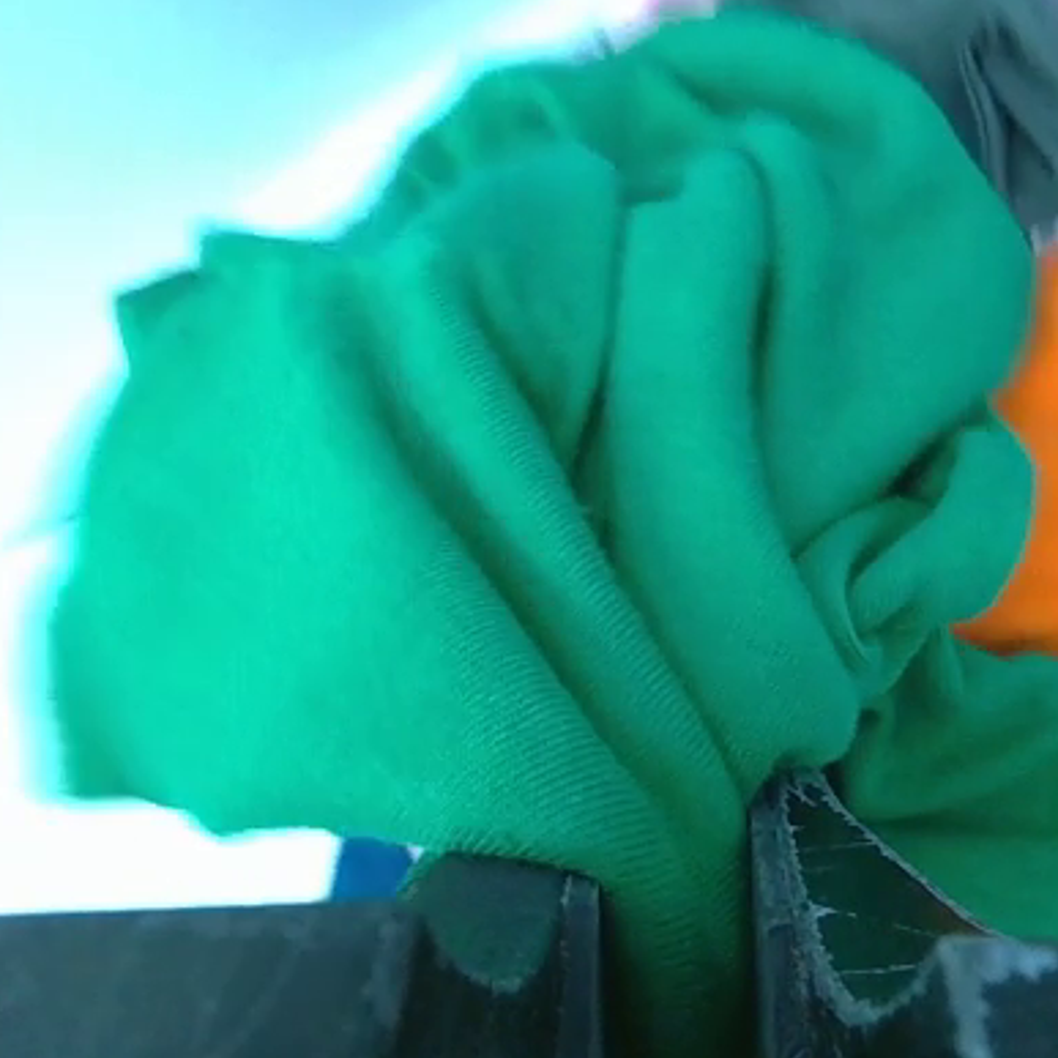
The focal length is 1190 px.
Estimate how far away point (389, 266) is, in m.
0.125
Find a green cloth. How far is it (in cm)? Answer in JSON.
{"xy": [564, 490], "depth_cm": 11.6}
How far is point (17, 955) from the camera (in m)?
0.033
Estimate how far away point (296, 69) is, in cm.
39.1
